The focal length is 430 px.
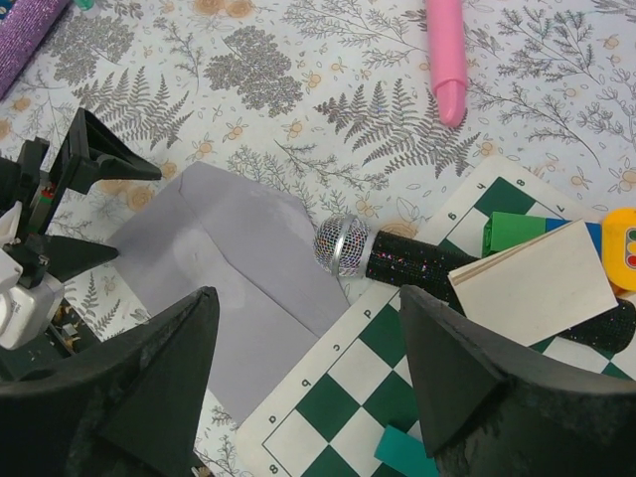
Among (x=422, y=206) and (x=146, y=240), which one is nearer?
(x=422, y=206)

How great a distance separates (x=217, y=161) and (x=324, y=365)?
0.222m

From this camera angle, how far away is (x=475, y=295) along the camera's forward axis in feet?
0.917

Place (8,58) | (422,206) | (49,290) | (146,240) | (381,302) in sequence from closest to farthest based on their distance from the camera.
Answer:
1. (49,290)
2. (381,302)
3. (422,206)
4. (146,240)
5. (8,58)

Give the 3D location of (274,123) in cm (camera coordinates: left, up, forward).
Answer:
(4.3, 11.5, 43.0)

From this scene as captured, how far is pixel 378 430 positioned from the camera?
321mm

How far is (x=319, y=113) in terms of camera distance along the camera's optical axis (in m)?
0.425

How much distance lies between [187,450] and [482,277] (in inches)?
8.62

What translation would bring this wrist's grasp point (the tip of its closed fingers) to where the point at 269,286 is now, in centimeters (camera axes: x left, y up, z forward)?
(3.8, -2.2, 22.3)

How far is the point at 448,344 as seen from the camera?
3.80 inches

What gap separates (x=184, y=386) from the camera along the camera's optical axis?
10.9 centimetres

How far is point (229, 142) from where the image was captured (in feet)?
1.408

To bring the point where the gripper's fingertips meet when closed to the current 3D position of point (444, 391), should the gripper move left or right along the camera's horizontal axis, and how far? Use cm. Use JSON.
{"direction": "right", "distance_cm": 3.3}

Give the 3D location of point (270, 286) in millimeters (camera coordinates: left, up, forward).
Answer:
(41, -42, 371)

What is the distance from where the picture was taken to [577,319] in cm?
28.8

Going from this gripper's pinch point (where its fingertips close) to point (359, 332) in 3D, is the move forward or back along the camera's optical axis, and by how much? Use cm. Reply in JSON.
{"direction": "forward", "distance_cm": 19.8}

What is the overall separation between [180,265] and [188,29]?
285 mm

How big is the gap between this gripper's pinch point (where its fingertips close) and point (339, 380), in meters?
0.210

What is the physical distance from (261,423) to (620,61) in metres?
0.451

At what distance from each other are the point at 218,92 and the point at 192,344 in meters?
0.391

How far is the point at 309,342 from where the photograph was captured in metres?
0.350

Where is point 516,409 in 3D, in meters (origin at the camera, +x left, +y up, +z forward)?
(-0.030, -0.026, 0.065)

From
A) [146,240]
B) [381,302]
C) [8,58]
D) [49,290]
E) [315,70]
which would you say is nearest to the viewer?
[49,290]

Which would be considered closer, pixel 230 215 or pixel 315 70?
pixel 230 215

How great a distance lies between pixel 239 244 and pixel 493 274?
0.216 meters

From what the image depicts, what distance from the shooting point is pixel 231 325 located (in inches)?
14.37

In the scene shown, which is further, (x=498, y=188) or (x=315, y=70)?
(x=315, y=70)
